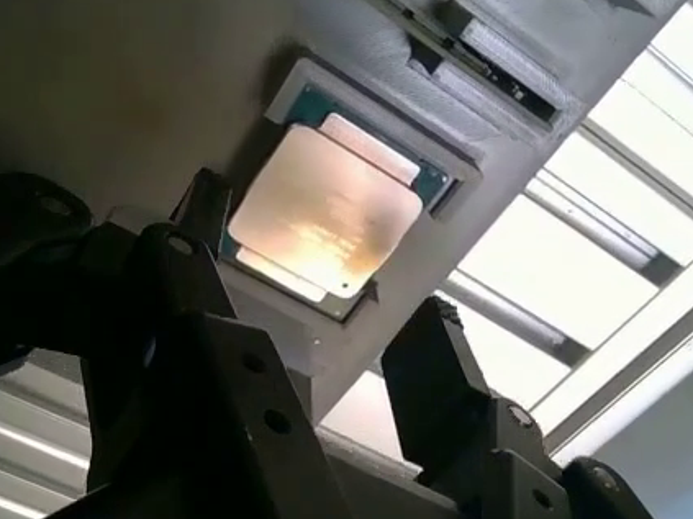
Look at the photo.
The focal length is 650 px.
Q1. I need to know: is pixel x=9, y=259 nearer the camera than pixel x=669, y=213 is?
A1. Yep

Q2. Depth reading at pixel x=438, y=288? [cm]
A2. 21.3

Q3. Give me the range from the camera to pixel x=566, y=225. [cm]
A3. 20.5

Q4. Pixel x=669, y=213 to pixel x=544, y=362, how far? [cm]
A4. 6.3

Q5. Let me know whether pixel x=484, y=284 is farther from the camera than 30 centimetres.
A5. Nope

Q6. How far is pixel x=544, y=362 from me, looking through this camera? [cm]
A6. 23.1

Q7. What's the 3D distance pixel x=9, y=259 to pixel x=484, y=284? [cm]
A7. 15.7

